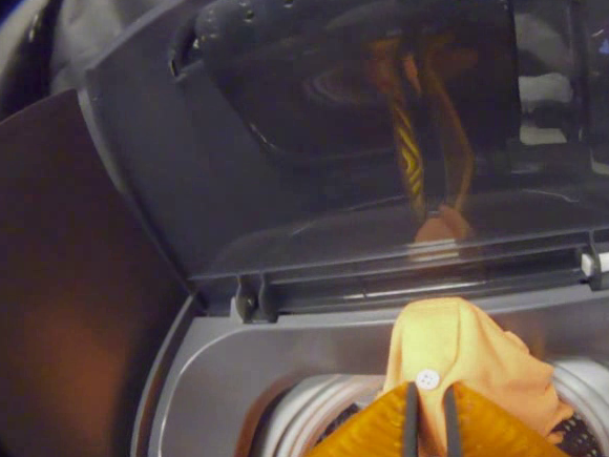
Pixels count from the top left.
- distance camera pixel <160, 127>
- 19.2 cm
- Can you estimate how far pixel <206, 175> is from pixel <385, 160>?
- 10.9 cm
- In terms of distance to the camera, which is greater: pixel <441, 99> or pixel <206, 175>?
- pixel <206, 175>
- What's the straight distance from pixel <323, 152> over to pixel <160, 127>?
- 10.9 cm
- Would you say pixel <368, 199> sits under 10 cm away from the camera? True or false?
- false
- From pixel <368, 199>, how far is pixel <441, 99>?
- 7.1 cm
